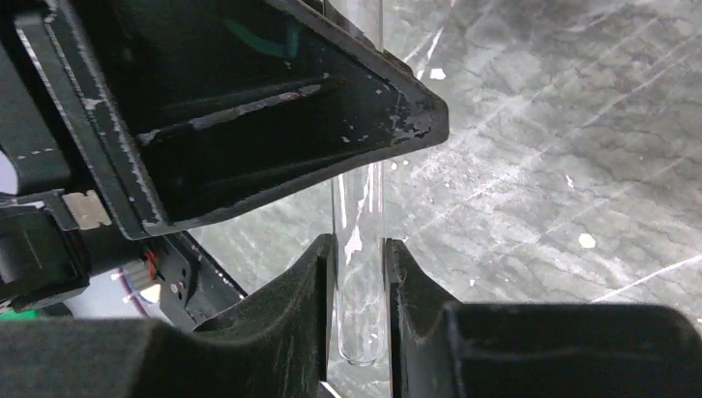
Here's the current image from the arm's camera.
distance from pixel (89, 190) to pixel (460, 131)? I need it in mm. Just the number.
173
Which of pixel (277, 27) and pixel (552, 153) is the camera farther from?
pixel (552, 153)
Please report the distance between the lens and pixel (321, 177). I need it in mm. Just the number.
118
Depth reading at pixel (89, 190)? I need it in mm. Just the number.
98
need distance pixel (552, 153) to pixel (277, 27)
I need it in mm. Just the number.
147
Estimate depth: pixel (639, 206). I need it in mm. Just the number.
176
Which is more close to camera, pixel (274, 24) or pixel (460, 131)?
pixel (274, 24)
